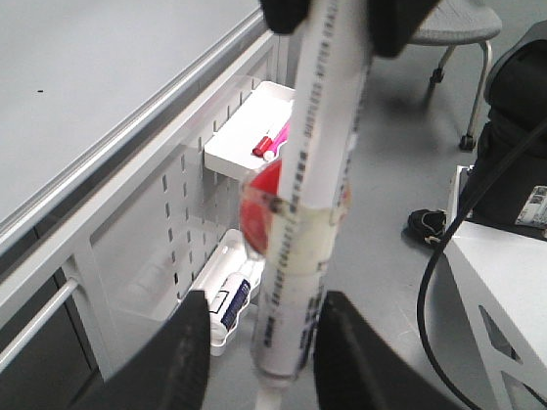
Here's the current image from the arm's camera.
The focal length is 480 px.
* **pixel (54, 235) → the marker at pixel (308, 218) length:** 32.8 cm
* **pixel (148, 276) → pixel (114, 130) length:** 22.1 cm
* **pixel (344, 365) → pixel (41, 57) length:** 29.6 cm
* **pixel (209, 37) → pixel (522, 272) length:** 38.3 cm
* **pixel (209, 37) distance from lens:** 50.6 cm
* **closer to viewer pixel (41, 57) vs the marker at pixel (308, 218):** The marker at pixel (308, 218)
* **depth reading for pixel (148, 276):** 56.4 cm
